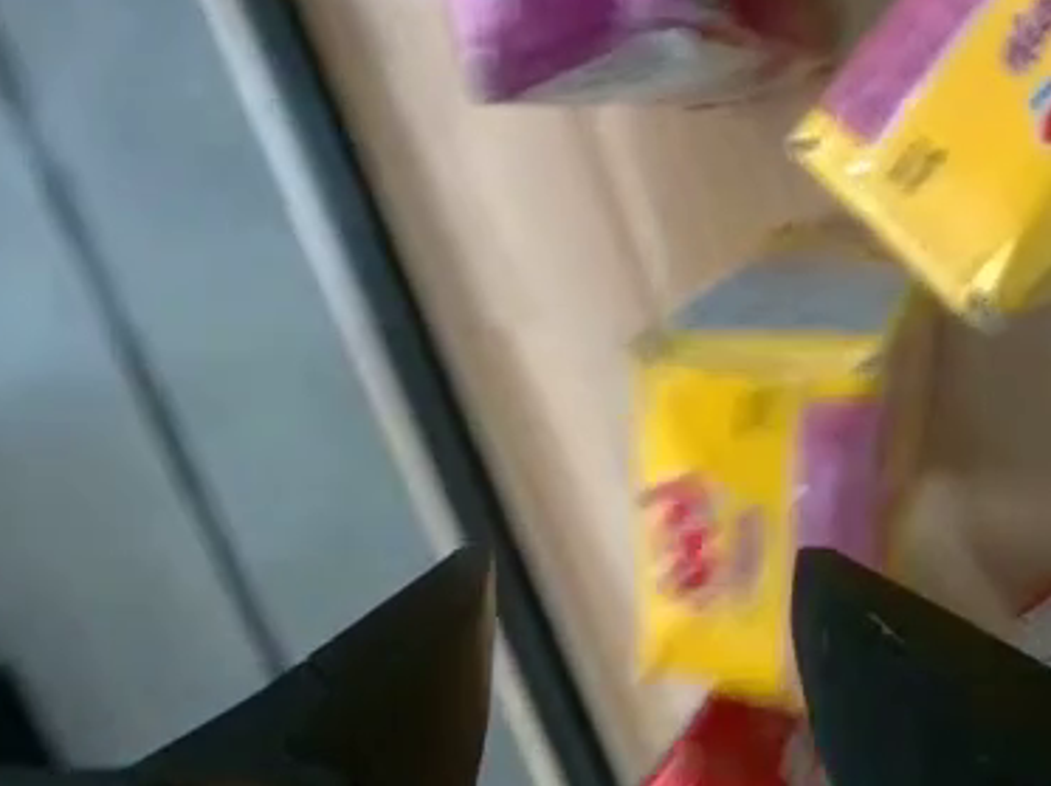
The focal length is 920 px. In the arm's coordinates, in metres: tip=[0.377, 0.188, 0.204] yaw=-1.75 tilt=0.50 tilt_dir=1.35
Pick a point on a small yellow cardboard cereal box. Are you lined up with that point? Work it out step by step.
Small yellow cardboard cereal box: pixel (781, 384)
Going straight down, the gripper lands at: (759, 483)
Error right in the picture: about 0.002 m
Error up in the picture: about 0.017 m
Picture right, in the arm's axes = (cos(yaw), sin(yaw)) = (cos(-1.75), sin(-1.75)) = (-0.178, -0.984)
Picture up, in the arm's axes = (-sin(yaw), cos(yaw)) = (0.984, -0.178)
Move = error right * picture right + error up * picture up = 0.002 * (-0.178, -0.984) + 0.017 * (0.984, -0.178) = (0.016, -0.005) m
Target = tip + move = (0.377, 0.188) + (0.016, -0.005) = (0.393, 0.183) m
Distance to move = sqrt(0.016^2 + (-0.005)^2) = 0.017 m
Lined up (within 0.02 m)? 0.017 < 0.02, so yes
